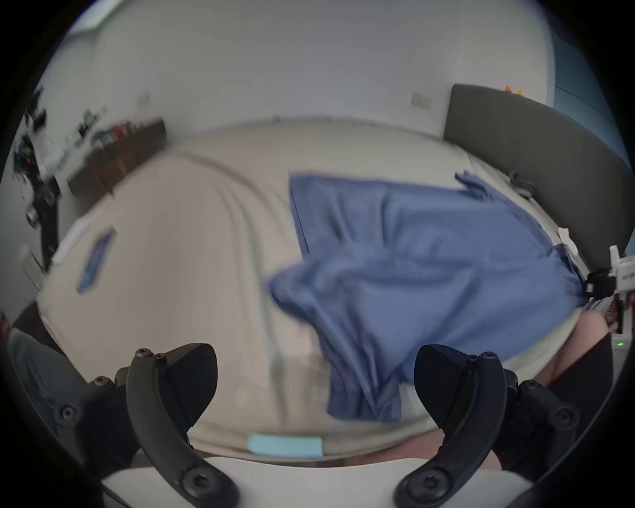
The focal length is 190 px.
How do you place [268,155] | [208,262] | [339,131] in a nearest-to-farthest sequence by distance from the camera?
[208,262] < [268,155] < [339,131]

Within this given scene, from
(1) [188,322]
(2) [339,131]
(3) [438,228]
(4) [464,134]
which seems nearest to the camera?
(1) [188,322]

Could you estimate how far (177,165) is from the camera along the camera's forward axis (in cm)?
53.5

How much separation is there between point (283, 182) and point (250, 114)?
1.17 m

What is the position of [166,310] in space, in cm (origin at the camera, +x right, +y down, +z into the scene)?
(-18.1, 6.6, 17.2)

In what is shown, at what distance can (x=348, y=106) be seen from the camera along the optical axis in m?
1.03

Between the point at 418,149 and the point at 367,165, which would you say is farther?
the point at 418,149

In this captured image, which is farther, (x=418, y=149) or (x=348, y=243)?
(x=418, y=149)

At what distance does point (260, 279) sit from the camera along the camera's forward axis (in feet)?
0.64

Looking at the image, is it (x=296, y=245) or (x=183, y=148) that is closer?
(x=296, y=245)

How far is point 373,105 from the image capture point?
39.94 inches

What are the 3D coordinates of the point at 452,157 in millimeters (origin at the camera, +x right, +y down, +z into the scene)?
(560, -404, 581)

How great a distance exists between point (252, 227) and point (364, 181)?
22.0 centimetres

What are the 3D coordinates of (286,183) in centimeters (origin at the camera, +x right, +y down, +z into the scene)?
(-5.9, -13.6, 33.9)

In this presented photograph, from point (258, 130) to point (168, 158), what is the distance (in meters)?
0.49

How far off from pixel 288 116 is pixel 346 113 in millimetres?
405

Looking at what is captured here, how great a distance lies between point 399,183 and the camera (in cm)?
34.0

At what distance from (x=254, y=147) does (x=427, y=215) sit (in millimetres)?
576

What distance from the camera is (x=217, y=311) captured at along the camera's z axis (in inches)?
6.74

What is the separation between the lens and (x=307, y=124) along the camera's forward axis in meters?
0.87

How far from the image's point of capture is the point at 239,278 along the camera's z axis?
196mm

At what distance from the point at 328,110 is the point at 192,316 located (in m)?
1.41

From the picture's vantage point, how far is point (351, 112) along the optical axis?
1.06 metres
